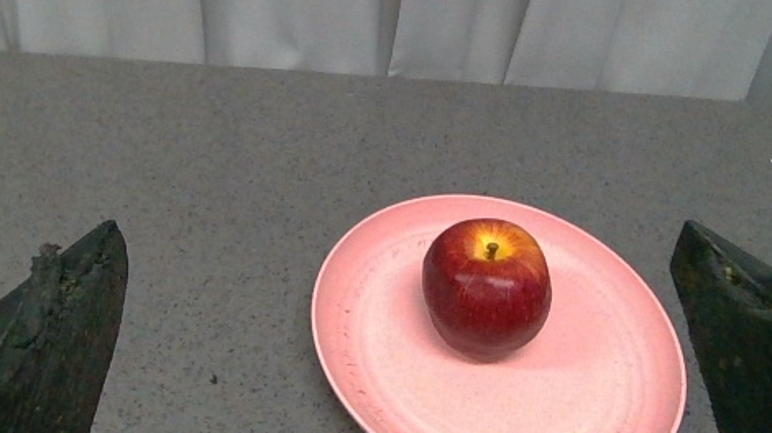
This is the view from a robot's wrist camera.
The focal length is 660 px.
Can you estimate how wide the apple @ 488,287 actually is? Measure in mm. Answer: It's about 75 mm across.
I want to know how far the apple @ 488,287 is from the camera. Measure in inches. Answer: It's roughly 14.7 in from the lens.
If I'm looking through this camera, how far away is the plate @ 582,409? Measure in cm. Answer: I'd estimate 38.1 cm.
